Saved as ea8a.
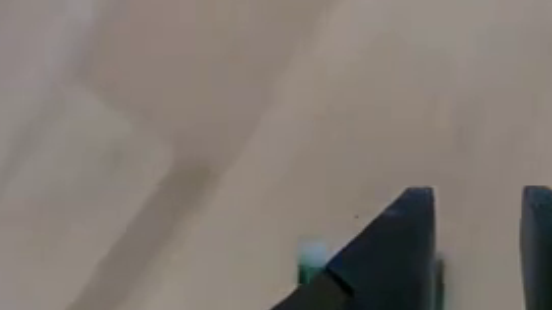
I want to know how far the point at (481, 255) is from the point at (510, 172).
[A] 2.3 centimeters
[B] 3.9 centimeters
A

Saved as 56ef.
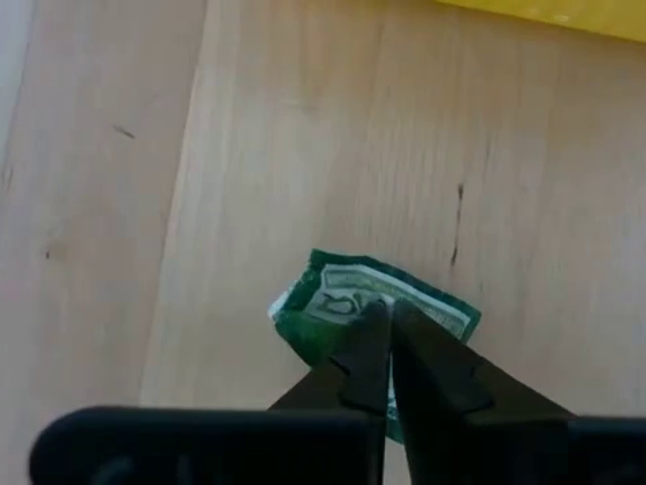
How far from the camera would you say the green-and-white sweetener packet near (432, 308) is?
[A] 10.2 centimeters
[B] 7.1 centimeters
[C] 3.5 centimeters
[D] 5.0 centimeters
A

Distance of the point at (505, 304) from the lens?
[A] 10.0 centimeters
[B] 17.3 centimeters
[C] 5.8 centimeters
A

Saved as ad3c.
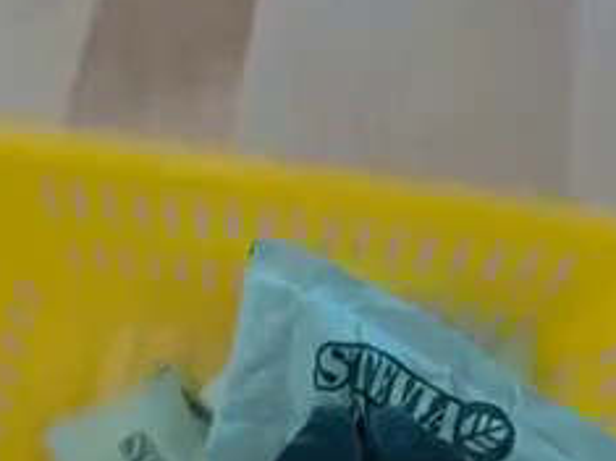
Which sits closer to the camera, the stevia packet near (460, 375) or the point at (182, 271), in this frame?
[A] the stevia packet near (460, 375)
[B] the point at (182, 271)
A

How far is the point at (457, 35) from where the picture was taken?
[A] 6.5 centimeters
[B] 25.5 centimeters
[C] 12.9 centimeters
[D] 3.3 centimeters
B

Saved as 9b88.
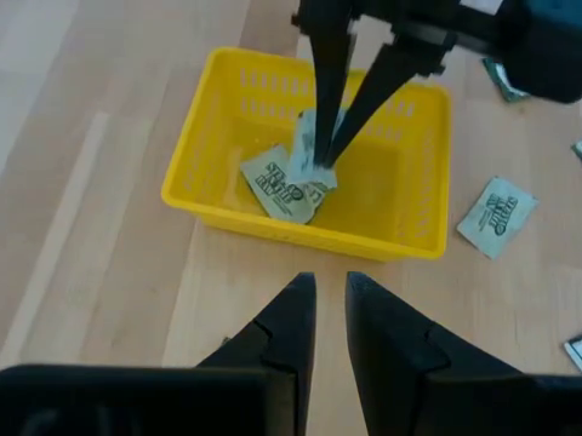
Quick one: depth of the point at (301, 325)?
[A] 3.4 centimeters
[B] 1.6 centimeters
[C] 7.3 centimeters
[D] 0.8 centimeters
C

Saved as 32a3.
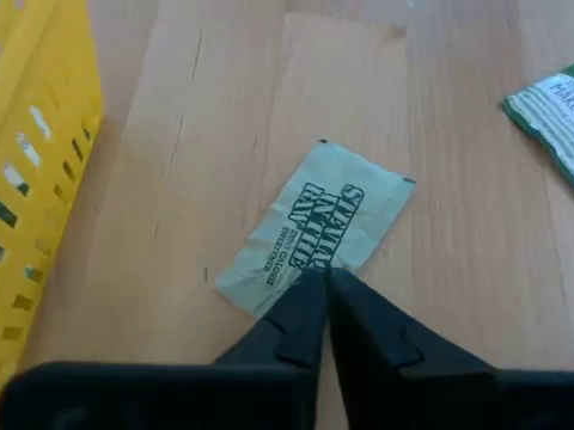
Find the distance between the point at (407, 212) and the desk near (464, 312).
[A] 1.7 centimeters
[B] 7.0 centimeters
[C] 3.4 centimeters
C

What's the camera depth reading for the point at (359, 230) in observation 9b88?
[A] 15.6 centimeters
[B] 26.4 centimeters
B

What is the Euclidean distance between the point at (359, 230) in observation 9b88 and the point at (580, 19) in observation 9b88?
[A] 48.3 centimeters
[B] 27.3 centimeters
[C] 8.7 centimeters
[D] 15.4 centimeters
D

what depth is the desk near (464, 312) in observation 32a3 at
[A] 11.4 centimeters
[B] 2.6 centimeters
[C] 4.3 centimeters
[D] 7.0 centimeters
A

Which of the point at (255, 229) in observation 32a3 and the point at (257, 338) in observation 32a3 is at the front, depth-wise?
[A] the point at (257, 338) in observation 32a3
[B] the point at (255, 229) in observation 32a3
A

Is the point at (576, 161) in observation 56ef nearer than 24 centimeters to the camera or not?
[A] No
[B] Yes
B

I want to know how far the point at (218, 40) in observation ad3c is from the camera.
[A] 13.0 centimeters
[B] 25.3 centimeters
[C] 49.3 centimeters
B

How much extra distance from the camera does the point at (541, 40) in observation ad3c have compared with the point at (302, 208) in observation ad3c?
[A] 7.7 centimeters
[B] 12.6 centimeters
A

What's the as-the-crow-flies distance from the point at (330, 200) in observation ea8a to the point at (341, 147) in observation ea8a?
1.4 centimeters

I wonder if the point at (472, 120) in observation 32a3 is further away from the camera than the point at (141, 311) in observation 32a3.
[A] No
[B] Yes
B

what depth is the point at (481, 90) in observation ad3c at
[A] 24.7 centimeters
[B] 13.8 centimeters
A

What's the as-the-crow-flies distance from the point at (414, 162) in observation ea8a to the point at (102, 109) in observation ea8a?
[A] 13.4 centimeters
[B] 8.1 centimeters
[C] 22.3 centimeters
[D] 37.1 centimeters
B

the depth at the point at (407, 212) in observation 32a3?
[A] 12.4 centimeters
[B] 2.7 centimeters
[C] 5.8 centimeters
A

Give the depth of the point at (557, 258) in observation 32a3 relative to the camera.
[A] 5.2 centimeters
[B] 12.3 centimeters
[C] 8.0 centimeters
B

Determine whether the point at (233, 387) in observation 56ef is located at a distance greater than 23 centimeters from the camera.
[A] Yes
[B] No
B

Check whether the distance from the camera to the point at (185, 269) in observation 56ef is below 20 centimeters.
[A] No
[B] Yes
B

